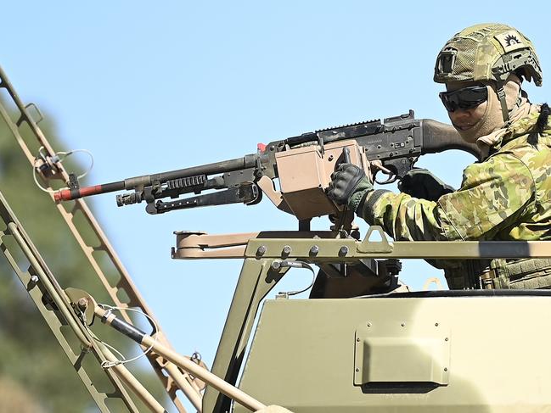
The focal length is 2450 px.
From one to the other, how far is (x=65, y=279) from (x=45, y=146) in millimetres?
24326

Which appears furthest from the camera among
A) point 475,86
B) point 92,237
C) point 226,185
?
point 92,237

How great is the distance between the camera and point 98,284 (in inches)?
1512

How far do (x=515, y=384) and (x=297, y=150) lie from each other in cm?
280

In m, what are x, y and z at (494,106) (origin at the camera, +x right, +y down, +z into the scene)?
(1.03, -0.47, 11.48)

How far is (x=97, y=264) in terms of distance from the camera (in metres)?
13.1

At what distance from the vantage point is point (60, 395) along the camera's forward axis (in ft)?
124

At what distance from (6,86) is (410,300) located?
14.2ft

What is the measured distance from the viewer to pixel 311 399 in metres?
9.51

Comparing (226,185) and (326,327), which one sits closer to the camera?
(326,327)

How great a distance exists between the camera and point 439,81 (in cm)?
1156

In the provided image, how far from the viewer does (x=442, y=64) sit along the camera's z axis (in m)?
11.5

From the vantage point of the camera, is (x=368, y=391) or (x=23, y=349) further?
(x=23, y=349)

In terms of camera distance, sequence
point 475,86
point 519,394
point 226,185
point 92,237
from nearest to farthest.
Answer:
point 519,394, point 475,86, point 226,185, point 92,237

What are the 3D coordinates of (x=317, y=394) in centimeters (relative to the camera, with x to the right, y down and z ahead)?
(17, 73, 951)

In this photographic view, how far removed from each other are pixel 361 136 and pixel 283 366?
3.82 m

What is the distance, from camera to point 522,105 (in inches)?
460

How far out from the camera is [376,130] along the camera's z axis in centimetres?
1329

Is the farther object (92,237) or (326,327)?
(92,237)

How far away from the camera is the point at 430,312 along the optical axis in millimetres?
9649

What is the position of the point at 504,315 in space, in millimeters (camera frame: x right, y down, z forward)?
(898, 426, 9586)

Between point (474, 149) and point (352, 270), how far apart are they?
132 centimetres

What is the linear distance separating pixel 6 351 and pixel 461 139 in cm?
2709
